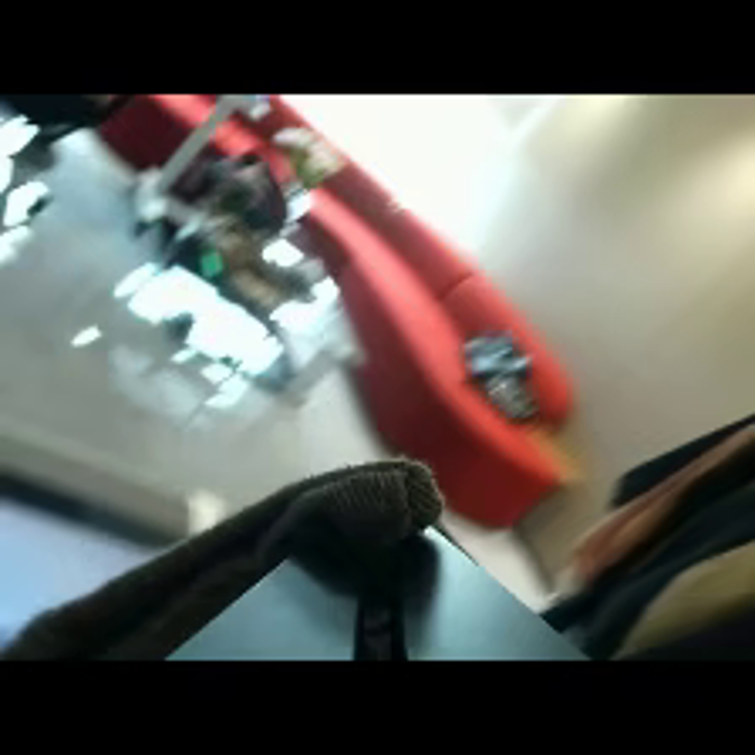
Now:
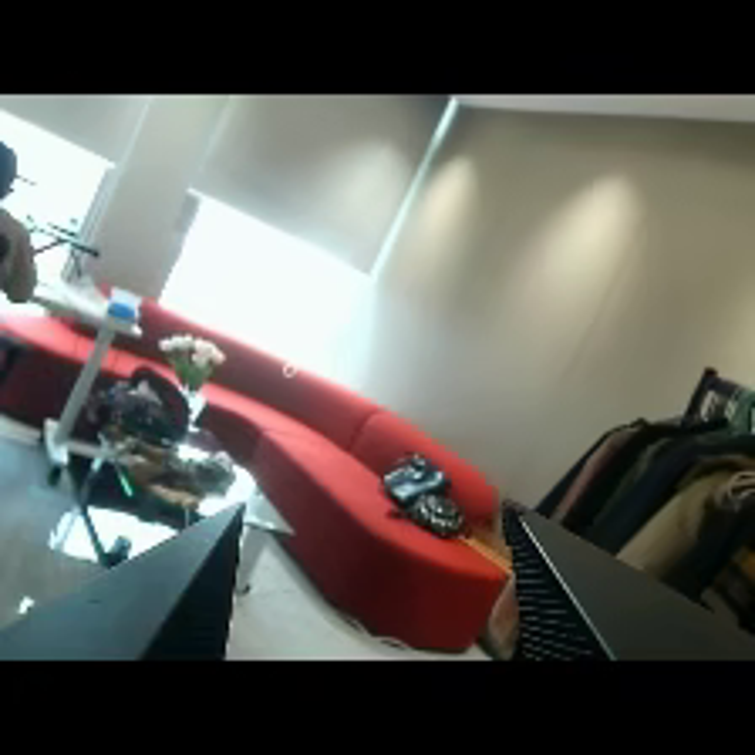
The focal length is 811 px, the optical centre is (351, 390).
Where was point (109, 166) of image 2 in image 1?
out of view
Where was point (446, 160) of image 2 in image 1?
out of view
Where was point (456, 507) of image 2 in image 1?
[531, 397]
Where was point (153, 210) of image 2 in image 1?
out of view
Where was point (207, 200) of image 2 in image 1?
out of view
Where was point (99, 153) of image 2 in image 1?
out of view
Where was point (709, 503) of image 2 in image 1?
out of view
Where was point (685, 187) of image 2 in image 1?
out of view
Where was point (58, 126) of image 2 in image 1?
out of view
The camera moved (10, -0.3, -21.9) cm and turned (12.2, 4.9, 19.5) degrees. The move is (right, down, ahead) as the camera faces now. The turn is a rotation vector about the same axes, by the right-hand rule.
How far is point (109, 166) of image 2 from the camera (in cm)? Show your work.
Match in image 1: out of view, so can't triangulate
Depth by eye: about 399.4 cm
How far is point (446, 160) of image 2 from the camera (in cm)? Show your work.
Match in image 1: out of view, so can't triangulate
Depth by eye: about 461.5 cm
